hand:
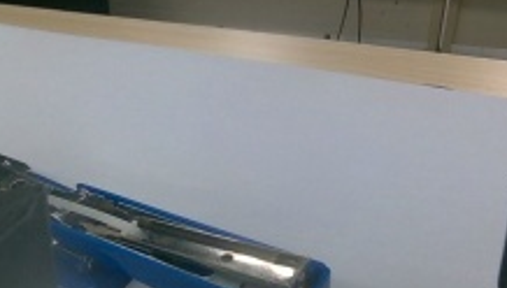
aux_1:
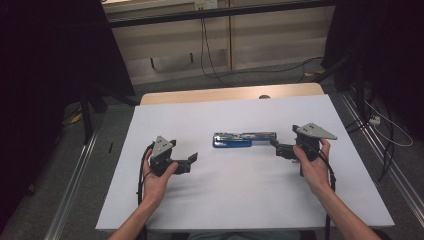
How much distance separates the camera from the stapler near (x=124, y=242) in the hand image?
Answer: I'd estimate 18.0 centimeters.
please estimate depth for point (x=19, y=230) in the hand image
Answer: Roughly 7.6 centimeters.
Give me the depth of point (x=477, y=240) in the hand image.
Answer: That's 21.4 centimeters.
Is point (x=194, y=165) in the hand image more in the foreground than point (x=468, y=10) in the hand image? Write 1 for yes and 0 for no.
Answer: 1
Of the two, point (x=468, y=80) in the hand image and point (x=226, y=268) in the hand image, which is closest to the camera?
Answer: That's point (x=226, y=268) in the hand image.
